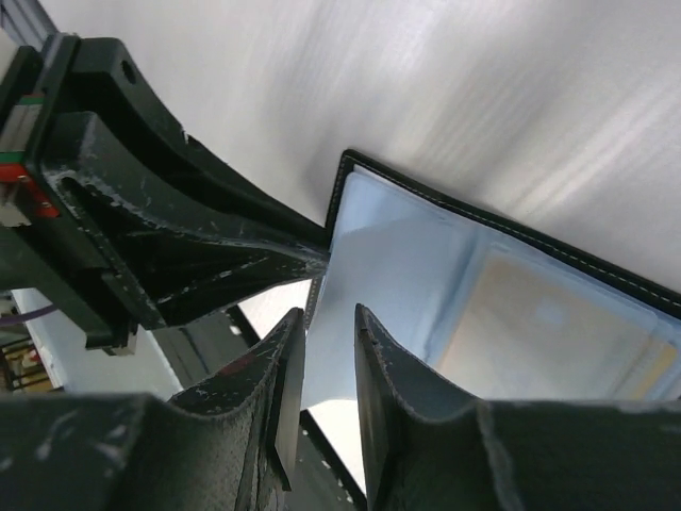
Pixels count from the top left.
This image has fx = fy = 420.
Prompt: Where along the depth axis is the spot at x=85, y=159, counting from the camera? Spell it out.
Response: Eleven centimetres.

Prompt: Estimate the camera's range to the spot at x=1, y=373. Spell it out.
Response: Two hundred thirty-seven centimetres.

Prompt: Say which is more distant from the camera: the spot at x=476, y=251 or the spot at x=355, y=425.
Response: The spot at x=355, y=425.

